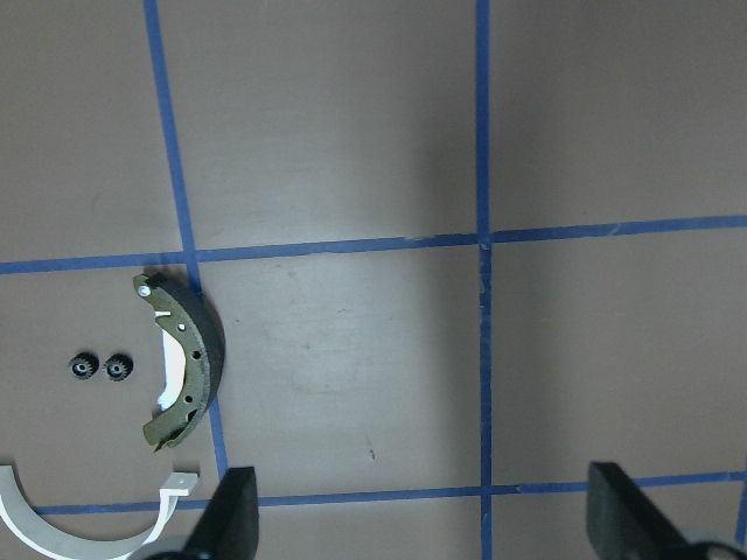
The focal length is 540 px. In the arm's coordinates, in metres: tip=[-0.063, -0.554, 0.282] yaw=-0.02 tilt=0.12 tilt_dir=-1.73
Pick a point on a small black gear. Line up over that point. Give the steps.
Small black gear: at (118, 366)
Where the gripper would land: (399, 269)
Error right in the image ≈ -0.241 m
Error up in the image ≈ -0.080 m
Image right, in the arm's axes = (cos(yaw), sin(yaw)) = (cos(-0.02), sin(-0.02)) = (1.000, -0.020)
Image up, in the arm's axes = (-sin(yaw), cos(yaw)) = (0.020, 1.000)
Move = error right × image right + error up × image up = -0.241 × (1.000, -0.020) + (-0.080) × (0.020, 1.000) = (-0.243, -0.075) m
New position = tip + move = (-0.063, -0.554) + (-0.243, -0.075) = (-0.306, -0.629) m
Distance to move = √((-0.243)² + (-0.075)²) = 0.254 m
Lined up before moving (within 0.02 m)? 0.254 ≥ 0.02, so no
